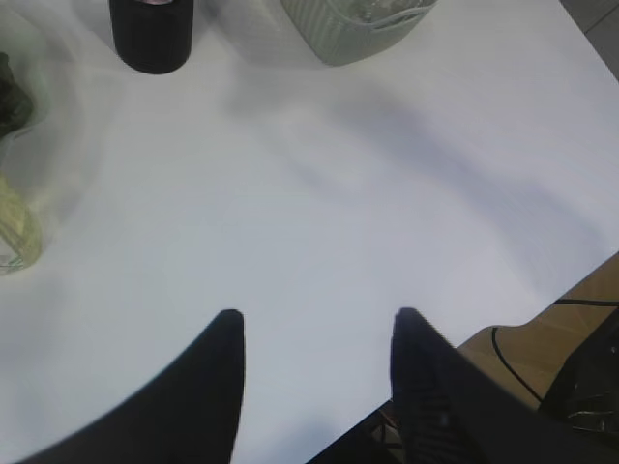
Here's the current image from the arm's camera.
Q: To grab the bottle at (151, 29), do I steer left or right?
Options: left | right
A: left
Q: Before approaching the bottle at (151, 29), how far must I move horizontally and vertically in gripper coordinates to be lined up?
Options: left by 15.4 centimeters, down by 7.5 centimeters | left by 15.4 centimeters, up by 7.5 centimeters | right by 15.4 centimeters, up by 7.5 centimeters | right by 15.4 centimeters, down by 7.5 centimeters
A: left by 15.4 centimeters, up by 7.5 centimeters
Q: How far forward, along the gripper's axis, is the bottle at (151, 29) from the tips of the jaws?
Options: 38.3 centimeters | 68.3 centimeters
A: 38.3 centimeters
